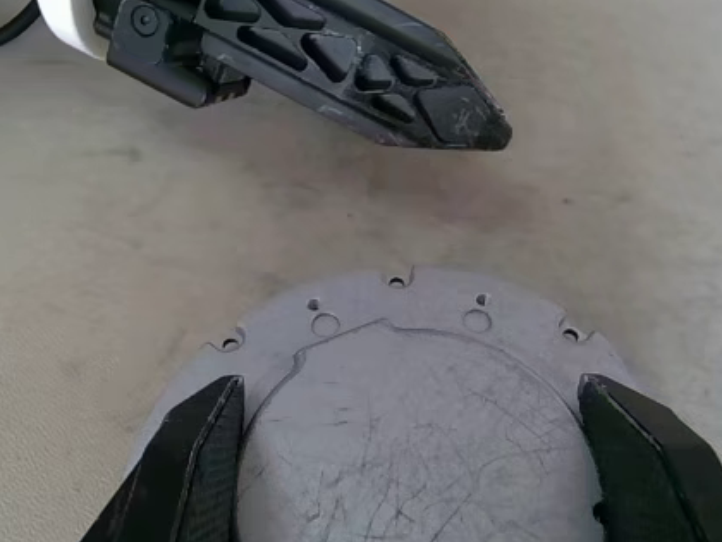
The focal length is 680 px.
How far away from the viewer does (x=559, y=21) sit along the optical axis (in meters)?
0.208

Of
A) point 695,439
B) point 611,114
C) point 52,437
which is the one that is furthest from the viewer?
point 611,114

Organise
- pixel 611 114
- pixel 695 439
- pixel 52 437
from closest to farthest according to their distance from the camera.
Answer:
pixel 695 439
pixel 52 437
pixel 611 114

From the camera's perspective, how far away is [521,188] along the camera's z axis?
169mm

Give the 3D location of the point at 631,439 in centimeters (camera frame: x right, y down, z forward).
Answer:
(3.5, 2.2, 8.6)

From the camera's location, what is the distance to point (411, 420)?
0.326 feet

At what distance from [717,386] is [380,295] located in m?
0.070

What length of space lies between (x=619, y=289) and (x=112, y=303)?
0.113 meters

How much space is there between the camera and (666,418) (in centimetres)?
8.9

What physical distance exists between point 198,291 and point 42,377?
0.038m

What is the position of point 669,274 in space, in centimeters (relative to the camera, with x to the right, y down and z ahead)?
(6.8, 0.1, 15.1)

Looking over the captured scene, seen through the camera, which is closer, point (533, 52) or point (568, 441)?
point (568, 441)

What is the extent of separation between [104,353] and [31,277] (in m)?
0.031

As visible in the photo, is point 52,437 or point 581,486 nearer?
point 581,486

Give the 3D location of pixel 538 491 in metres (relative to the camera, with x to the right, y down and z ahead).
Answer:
(0.024, 0.030, 0.092)

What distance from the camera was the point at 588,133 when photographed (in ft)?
0.589

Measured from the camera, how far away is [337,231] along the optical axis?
164 millimetres

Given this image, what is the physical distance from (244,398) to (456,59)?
0.082 m

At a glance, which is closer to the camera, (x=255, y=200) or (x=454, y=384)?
(x=454, y=384)

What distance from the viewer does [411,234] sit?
0.532 feet

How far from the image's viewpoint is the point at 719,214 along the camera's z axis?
162 mm

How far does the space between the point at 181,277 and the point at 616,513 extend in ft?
0.350

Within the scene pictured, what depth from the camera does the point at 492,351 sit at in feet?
0.356
